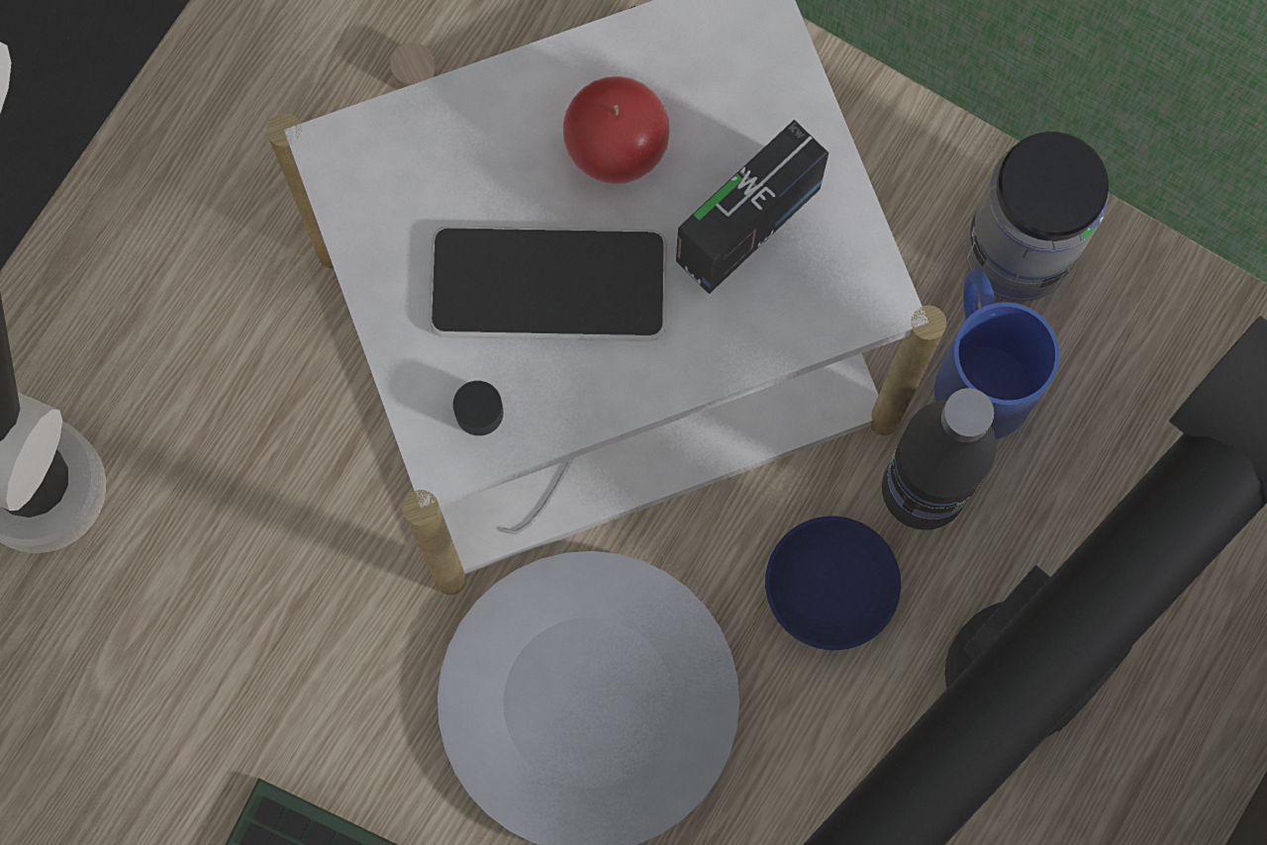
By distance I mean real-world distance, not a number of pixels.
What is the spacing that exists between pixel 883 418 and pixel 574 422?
302mm

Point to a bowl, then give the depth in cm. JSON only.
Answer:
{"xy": [832, 583], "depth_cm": 171.5}

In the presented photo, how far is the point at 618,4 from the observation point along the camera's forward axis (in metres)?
1.81

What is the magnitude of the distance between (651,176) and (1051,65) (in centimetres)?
90.1

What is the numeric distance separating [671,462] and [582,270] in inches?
10.53

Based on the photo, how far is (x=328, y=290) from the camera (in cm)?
176.5

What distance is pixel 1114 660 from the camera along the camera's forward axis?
4.286 ft

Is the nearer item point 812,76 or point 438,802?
point 812,76

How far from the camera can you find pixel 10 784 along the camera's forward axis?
168.7cm

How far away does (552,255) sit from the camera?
58.65 inches

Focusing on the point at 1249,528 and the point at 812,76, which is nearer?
the point at 812,76

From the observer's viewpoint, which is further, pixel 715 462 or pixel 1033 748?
pixel 715 462

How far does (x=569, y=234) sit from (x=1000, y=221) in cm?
31.6

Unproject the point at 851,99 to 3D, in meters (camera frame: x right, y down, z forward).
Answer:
(0.158, -0.234, 1.799)

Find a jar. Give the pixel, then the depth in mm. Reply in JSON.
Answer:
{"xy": [1037, 215], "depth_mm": 1619}

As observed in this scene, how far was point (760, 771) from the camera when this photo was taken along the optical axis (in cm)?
169.0

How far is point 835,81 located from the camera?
1.80 metres

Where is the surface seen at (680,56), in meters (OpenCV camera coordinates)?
(0.029, -0.224, 1.527)

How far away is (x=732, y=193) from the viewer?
1.43 meters
